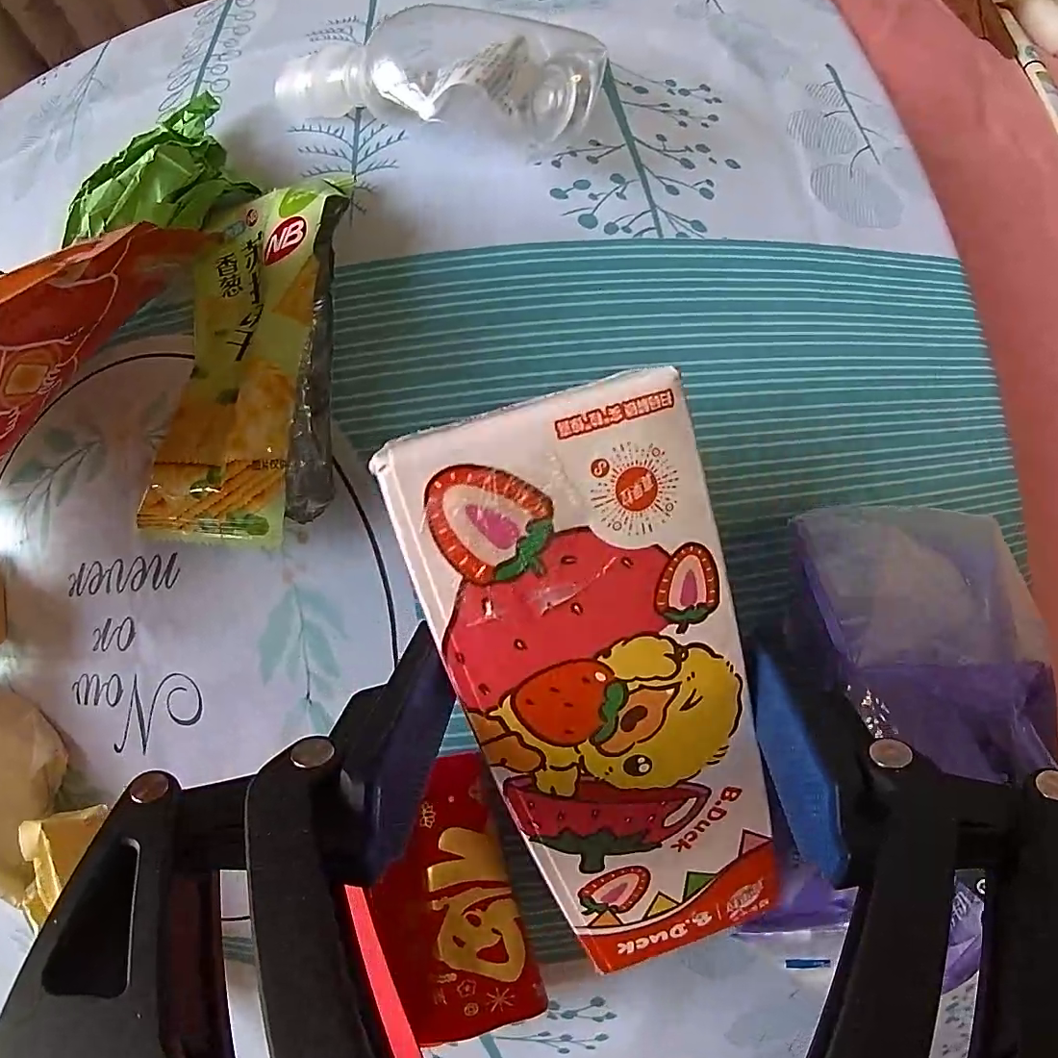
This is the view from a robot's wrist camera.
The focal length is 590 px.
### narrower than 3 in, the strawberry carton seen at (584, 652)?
Yes.

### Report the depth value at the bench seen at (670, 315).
7.0 in.

